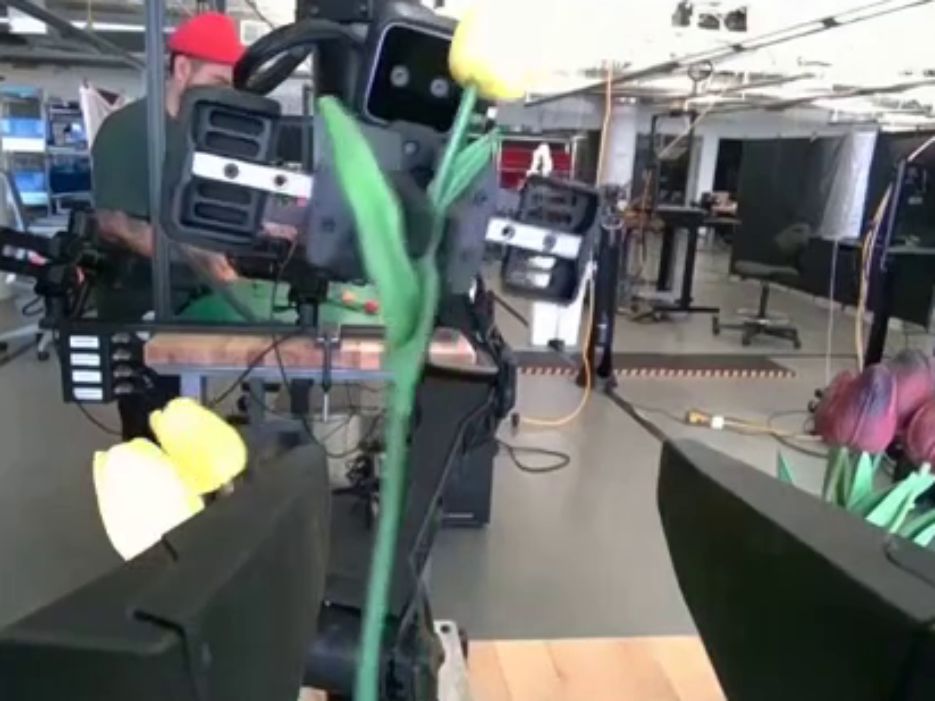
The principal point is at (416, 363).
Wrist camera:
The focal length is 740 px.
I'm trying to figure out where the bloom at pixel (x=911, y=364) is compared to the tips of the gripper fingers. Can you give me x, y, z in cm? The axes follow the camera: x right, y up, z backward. 24.7, 1.3, -26.9
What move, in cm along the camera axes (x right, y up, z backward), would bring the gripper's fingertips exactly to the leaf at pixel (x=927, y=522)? 24.4, -6.5, -25.3
